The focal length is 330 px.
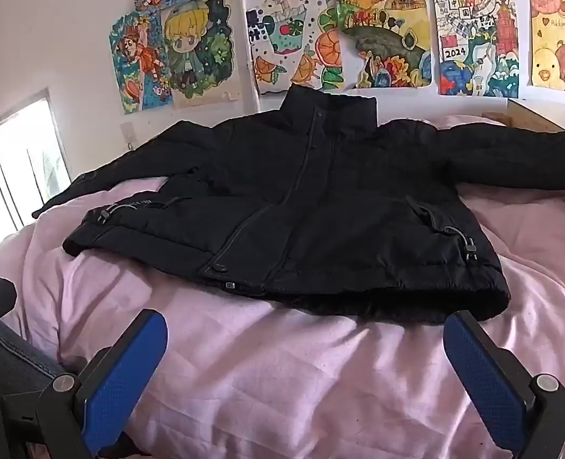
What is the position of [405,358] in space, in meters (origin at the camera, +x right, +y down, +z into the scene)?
(0.084, 0.091, 0.204)

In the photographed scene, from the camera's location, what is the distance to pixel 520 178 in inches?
16.73

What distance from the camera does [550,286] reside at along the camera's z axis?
22.3 centimetres

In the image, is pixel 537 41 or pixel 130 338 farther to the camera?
pixel 537 41

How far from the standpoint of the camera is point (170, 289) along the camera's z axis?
30.9cm

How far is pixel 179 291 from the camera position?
0.988ft

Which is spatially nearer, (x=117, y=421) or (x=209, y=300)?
(x=117, y=421)

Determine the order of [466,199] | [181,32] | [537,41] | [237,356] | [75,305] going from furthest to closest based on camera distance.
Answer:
[181,32]
[537,41]
[466,199]
[75,305]
[237,356]

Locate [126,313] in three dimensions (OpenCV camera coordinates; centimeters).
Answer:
(-15.1, 8.1, 28.3)

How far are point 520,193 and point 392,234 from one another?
0.296 metres

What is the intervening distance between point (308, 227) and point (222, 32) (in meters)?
0.795

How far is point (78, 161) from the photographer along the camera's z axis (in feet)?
4.253

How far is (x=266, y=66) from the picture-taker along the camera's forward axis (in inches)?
34.92

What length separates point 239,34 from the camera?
856 millimetres

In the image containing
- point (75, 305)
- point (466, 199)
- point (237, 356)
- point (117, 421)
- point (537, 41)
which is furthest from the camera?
point (537, 41)

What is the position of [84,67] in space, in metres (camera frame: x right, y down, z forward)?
(-0.827, -0.645, 1.040)

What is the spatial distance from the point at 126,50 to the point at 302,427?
1243 millimetres

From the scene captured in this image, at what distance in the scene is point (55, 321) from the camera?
330mm

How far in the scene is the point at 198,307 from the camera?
0.270 metres

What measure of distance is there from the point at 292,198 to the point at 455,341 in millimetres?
466

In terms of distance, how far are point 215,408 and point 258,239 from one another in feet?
0.678

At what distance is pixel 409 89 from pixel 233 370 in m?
0.879

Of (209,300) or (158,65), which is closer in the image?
(209,300)
